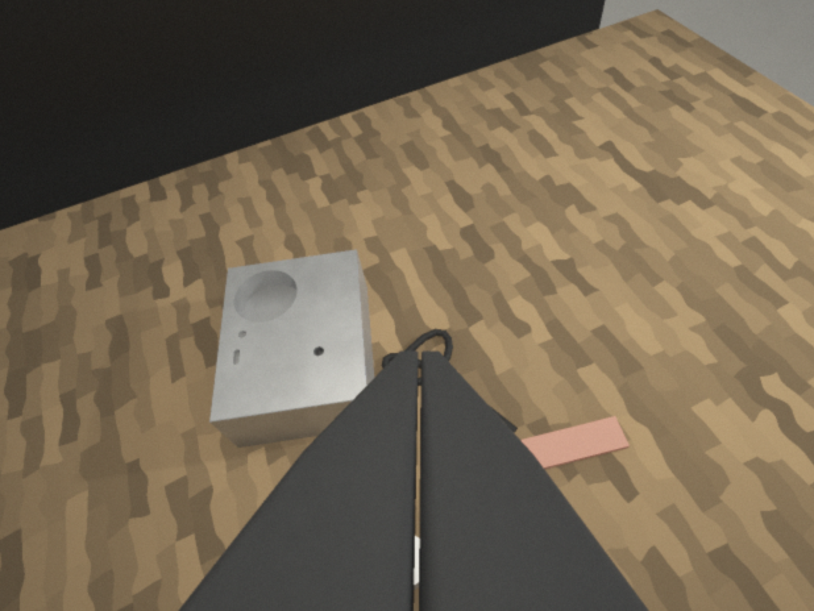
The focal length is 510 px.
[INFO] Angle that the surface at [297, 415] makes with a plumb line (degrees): 1
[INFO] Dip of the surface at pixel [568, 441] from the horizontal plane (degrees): 0
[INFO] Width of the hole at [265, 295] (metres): 0.05
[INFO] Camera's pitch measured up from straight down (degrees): 34
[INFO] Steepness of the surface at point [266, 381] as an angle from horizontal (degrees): 0
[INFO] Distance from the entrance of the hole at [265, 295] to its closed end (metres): 0.02
